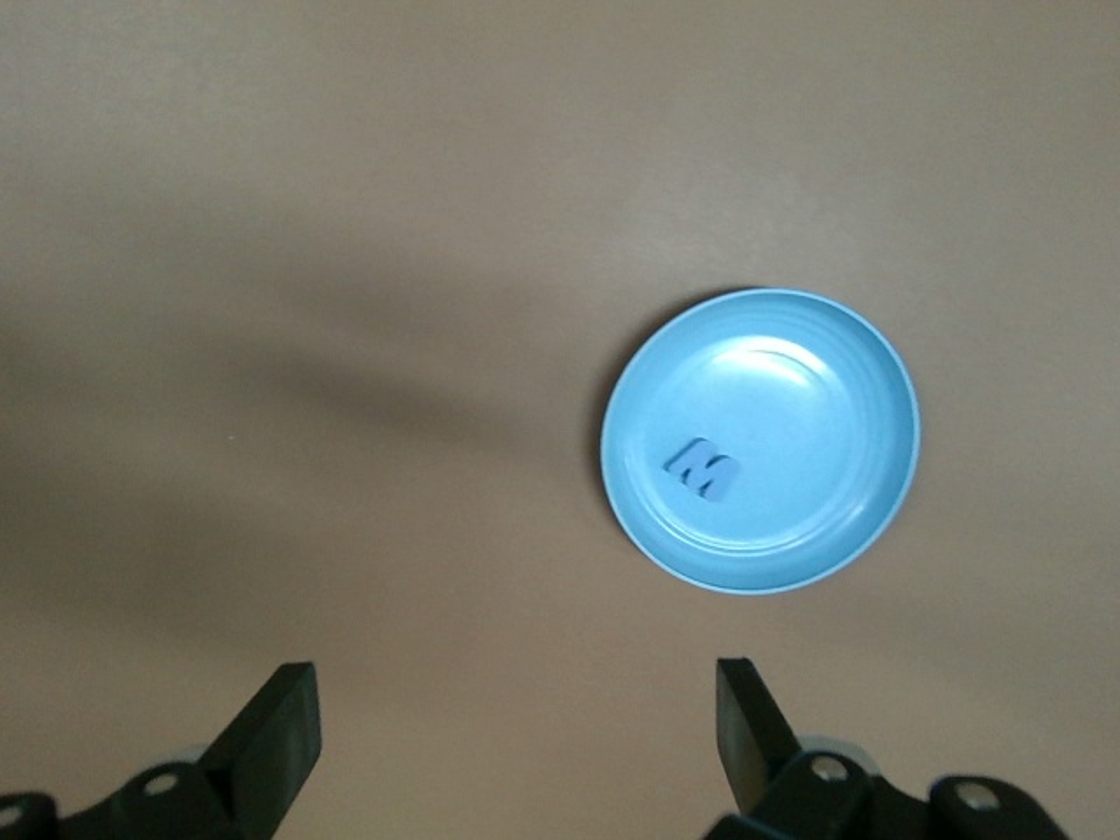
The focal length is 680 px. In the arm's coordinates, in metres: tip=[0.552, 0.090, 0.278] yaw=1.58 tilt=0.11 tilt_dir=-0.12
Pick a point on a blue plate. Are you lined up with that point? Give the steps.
Blue plate: pixel (763, 427)
Spot straight below the gripper: (549, 416)
Gap right in the image: about 0.138 m
Gap up in the image: about -0.008 m
Image right, in the arm's axes = (cos(yaw), sin(yaw)) = (cos(1.58), sin(1.58)) = (-0.009, 1.000)
Image up, in the arm's axes = (-sin(yaw), cos(yaw)) = (-1.000, -0.009)
Move = gap right * image right + gap up * image up = 0.138 * (-0.009, 1.000) + (-0.008) * (-1.000, -0.009) = (0.007, 0.138) m
Goal = tip + move = (0.552, 0.090) + (0.007, 0.138) = (0.559, 0.228) m
Distance to move = sqrt(0.007^2 + 0.138^2) = 0.138 m
Lined up (within 0.02 m)? 0.138 >= 0.02, so no
